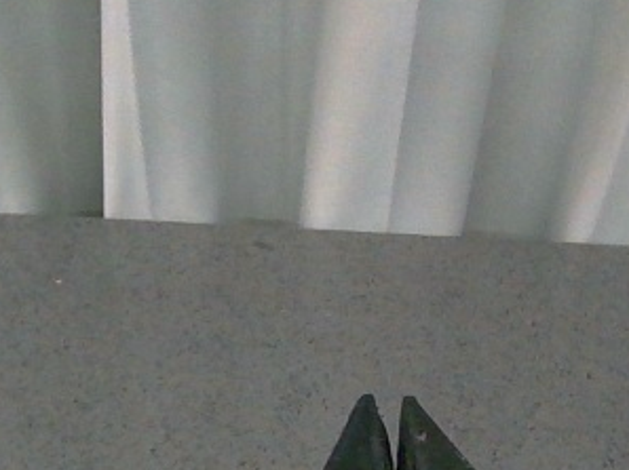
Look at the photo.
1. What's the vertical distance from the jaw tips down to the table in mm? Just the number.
256
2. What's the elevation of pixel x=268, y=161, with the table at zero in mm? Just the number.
41
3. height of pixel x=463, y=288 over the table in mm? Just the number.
0
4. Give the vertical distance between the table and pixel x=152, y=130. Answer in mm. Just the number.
80
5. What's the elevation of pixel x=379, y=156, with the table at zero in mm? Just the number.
65
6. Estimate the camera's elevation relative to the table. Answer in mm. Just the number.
328
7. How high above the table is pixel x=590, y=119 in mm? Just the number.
99
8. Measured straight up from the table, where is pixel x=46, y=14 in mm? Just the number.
150
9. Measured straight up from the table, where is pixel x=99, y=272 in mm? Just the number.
0
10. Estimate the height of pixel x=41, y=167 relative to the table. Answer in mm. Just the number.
31
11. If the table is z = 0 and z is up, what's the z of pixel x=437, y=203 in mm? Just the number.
23
